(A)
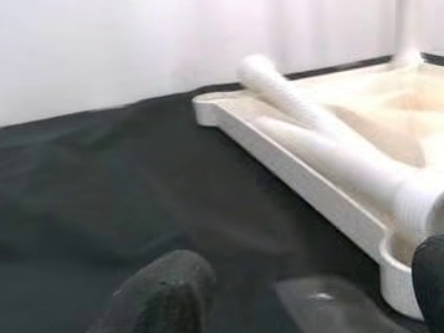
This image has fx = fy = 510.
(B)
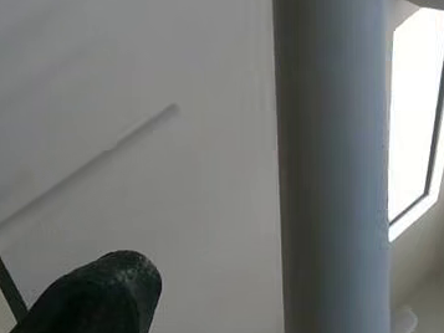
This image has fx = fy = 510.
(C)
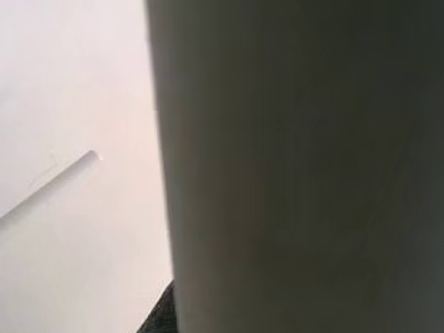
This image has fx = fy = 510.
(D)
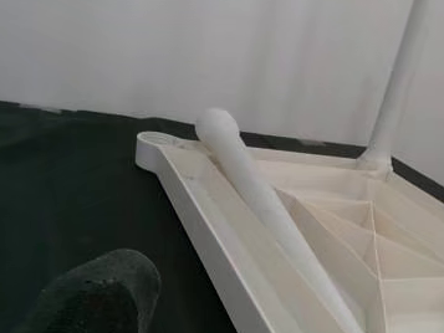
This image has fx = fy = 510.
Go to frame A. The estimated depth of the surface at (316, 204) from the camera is 36.9 cm.
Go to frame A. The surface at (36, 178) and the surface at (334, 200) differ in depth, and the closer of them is the surface at (334, 200).
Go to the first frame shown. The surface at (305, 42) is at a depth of 82.0 cm.
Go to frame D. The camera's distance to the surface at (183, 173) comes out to 44.4 cm.
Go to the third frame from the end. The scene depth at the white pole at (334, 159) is 7.7 cm.
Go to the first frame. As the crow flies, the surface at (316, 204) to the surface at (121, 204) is 17.3 cm.
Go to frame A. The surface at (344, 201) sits 32.7 cm from the camera.
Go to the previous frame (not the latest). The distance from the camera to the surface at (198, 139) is 5.6 cm.
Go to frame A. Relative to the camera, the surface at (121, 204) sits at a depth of 44.6 cm.
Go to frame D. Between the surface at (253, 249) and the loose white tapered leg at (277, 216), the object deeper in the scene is the loose white tapered leg at (277, 216).
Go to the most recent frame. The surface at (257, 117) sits 79.5 cm from the camera.
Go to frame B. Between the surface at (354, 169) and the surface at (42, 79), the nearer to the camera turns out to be the surface at (354, 169).
